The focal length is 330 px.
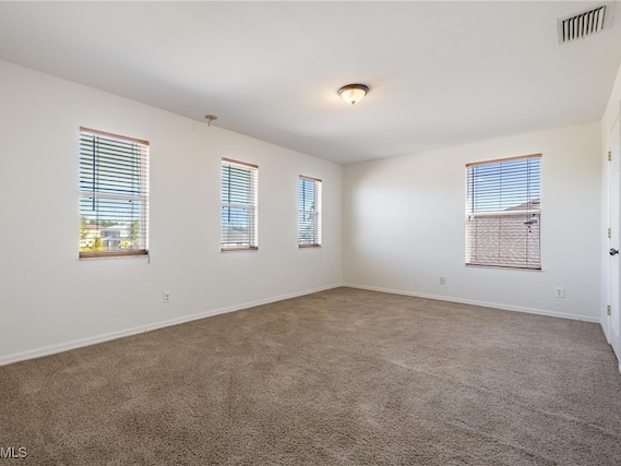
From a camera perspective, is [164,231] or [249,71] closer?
[249,71]

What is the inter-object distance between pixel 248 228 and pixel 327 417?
3322 mm

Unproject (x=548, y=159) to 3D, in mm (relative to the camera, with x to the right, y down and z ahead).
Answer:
(3212, -992, 4585)

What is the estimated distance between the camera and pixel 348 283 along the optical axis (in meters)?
6.74

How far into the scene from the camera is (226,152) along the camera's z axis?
4.56 meters

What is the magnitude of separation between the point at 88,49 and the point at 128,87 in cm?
69

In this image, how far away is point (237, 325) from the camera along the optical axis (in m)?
3.91

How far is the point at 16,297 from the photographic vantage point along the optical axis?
2774mm

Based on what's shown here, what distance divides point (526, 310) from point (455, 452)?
149 inches

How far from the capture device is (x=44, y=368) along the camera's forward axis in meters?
2.64

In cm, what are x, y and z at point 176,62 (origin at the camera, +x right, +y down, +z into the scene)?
(-114, -144, 277)

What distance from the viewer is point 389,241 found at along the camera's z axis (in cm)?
611

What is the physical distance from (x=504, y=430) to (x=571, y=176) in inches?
153

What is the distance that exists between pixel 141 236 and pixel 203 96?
5.53 ft

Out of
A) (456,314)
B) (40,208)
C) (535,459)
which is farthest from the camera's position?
(456,314)

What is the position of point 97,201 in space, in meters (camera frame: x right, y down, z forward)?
(-2.18, -0.32, 3.32)

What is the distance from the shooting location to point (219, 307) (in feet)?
14.7

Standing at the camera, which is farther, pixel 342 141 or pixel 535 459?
pixel 342 141

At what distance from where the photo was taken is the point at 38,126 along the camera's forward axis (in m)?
2.91

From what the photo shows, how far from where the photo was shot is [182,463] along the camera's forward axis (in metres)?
1.58

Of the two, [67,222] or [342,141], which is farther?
[342,141]

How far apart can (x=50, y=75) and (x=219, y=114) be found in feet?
5.32

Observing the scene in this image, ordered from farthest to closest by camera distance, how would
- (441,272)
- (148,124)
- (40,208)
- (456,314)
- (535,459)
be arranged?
1. (441,272)
2. (456,314)
3. (148,124)
4. (40,208)
5. (535,459)
